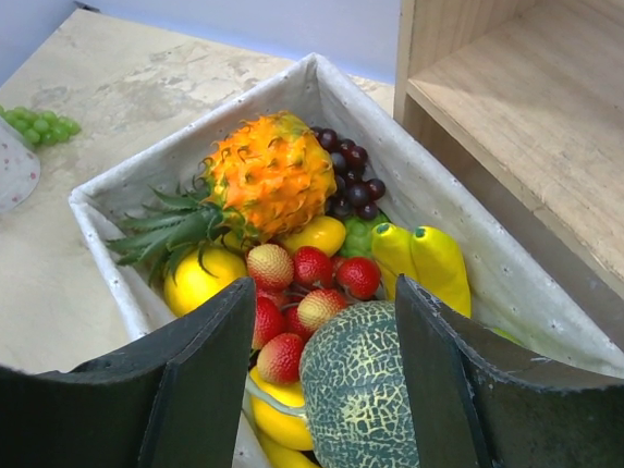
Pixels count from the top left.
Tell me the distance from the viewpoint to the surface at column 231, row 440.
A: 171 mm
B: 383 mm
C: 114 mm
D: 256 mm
C
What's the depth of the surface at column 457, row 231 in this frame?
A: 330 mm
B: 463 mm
A
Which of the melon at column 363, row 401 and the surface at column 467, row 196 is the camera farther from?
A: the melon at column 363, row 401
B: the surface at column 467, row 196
B
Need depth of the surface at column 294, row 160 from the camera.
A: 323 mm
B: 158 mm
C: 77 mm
A
